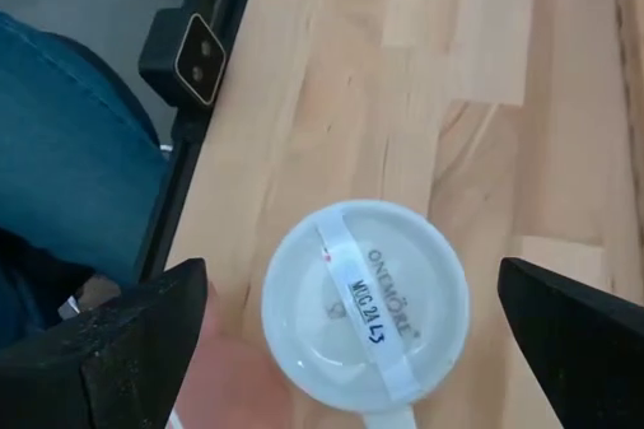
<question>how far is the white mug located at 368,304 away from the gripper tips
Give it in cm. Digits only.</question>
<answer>2.1</answer>
